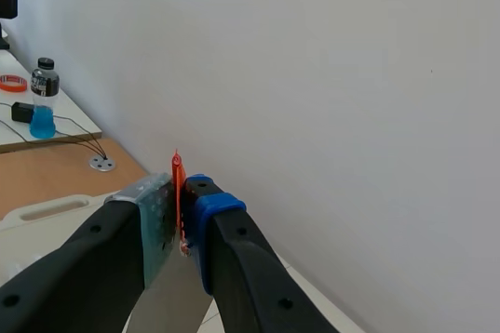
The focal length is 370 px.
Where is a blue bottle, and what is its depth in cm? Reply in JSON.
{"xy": [45, 77], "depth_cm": 93.8}
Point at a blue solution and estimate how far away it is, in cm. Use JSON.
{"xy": [43, 128], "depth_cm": 103.6}
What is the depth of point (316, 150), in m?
0.678
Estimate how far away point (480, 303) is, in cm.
53.7
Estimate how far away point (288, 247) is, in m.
0.772
